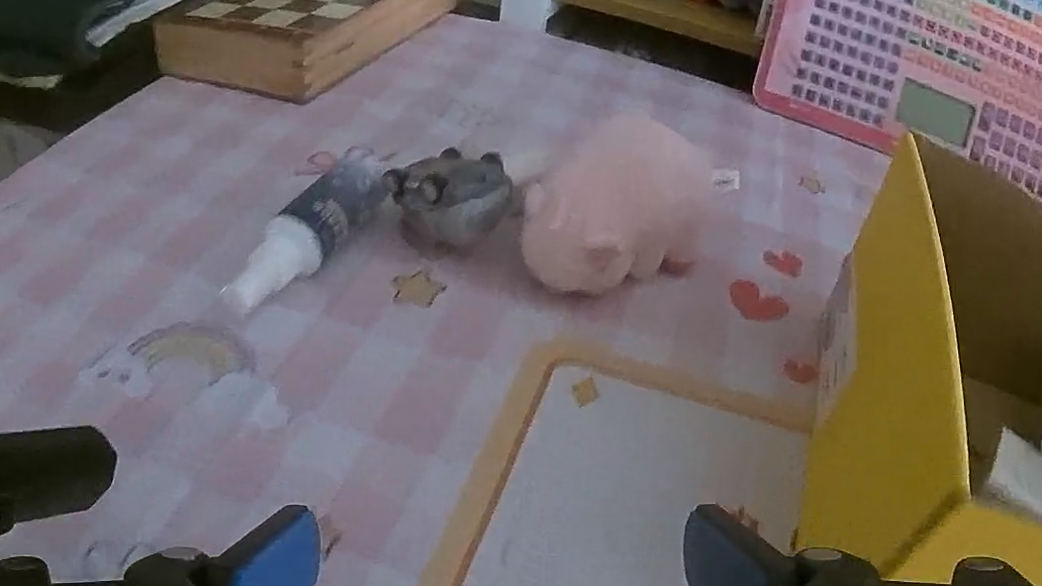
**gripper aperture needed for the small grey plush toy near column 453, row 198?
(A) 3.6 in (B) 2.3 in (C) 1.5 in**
(B)

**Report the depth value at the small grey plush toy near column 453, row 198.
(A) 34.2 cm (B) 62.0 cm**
(A)

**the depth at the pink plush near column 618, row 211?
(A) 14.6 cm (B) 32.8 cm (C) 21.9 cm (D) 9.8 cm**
(B)

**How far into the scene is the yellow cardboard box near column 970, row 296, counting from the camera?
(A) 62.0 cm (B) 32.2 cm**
(B)

